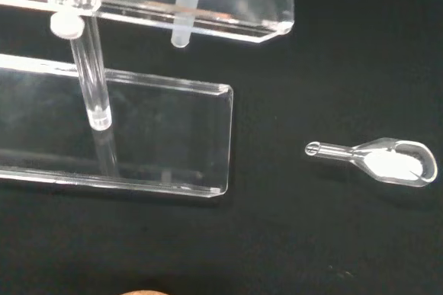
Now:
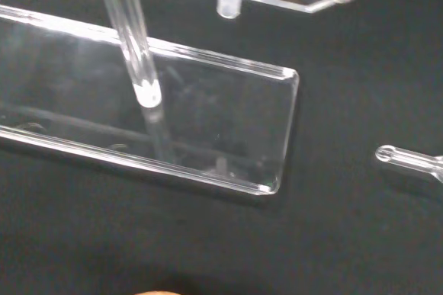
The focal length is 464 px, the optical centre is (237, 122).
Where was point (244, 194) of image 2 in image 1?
[198, 198]
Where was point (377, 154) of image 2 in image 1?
[306, 150]
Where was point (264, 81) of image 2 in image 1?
[203, 96]
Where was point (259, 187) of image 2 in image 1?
[210, 189]
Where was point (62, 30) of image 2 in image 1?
[6, 66]
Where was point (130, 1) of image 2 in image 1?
[89, 38]
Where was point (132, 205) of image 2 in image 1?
[96, 221]
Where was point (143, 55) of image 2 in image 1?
[99, 84]
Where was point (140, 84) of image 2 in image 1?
[93, 110]
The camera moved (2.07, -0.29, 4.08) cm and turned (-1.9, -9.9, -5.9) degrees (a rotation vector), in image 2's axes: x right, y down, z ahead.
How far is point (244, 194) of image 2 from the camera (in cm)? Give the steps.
Same point in image 1: (198, 198)
Lens distortion: small
Without the rotation = (198, 198) rotated by (1.9, 9.9, 5.9) degrees = (271, 182)
Shift in x = 271 − 244 = 27 px
Pixels from centre = 271 − 237 = 34 px
Depth = (focal length × move right − pixels from centre × move ahead) / shift = (464 × 2.07 − 34 × 4.08) / 27 = (960.48 − 138.72) / 27 = 821.76 / 27 = 30.4 cm
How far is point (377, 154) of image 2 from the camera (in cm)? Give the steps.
Same point in image 1: (306, 150)
Lens distortion: small
Without the rotation = (306, 150) rotated by (1.9, 9.9, 5.9) degrees = (388, 147)
Shift in x = 388 − 377 = 11 px
Pixels from centre = 388 − 237 = 151 px
Depth = (focal length × move right − pixels from centre × move ahead) / shift = (464 × 2.07 − 151 × 4.08) / 11 = (960.48 − 616.08) / 11 = 344.4 / 11 = 31.3 cm
